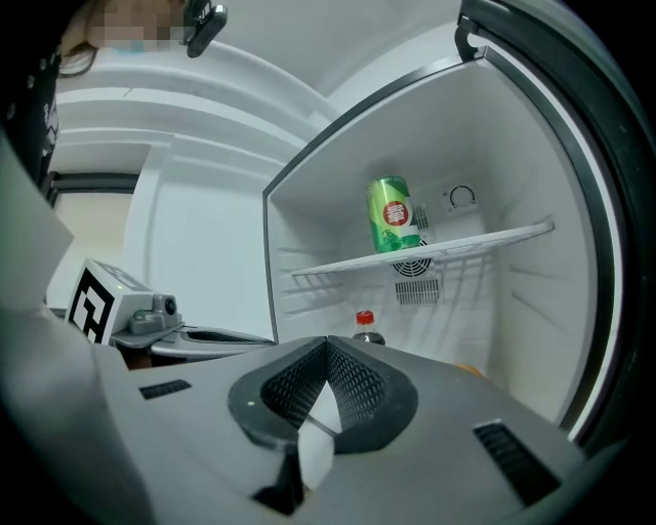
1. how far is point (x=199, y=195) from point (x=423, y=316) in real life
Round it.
86 centimetres
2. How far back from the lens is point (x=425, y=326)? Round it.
27 centimetres
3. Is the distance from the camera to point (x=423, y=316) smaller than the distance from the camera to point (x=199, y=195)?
yep
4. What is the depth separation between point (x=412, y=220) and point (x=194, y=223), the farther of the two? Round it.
31 centimetres
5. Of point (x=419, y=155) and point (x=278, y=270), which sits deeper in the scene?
point (x=278, y=270)
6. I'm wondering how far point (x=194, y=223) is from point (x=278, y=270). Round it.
52 centimetres
